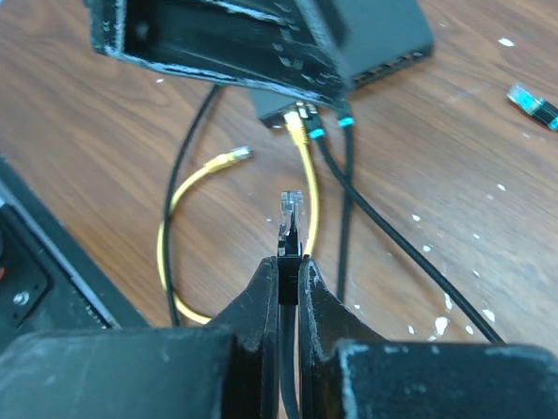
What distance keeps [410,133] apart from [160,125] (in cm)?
25.5

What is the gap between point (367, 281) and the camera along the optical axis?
302mm

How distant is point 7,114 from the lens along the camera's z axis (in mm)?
488

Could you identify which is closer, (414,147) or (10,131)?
(414,147)

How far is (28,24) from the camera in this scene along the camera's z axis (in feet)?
1.644

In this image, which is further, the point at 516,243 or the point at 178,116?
the point at 178,116

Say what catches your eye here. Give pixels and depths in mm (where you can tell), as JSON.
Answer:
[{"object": "plug", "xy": [291, 207], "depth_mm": 134}, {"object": "yellow cable", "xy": [181, 190]}]

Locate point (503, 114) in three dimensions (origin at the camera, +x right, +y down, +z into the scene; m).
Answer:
(0.179, -0.076, 0.287)

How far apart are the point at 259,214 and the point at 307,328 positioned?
26.4 centimetres

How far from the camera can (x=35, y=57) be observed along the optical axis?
1.594 ft

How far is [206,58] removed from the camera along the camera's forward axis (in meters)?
0.130

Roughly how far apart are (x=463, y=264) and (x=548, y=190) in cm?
8.3

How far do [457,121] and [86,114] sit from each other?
1.310ft

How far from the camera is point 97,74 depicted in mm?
444

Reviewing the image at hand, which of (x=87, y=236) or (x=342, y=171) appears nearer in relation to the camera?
(x=342, y=171)

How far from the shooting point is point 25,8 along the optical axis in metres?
0.507

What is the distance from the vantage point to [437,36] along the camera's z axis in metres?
0.316

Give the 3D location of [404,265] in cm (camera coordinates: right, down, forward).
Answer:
(10.1, 4.6, 29.4)
